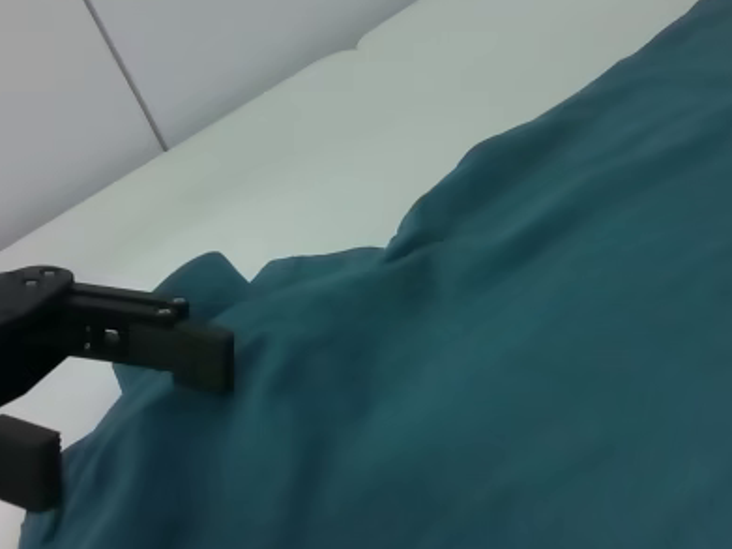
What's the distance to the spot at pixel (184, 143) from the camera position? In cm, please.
Around 82.4 cm
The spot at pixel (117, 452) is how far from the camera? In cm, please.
Around 46.9 cm
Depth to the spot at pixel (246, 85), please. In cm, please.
Around 85.8 cm
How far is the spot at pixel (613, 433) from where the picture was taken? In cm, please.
Around 39.0 cm
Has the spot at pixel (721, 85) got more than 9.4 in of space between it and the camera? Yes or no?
Yes
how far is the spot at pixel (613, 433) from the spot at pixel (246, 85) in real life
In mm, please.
Around 538 mm
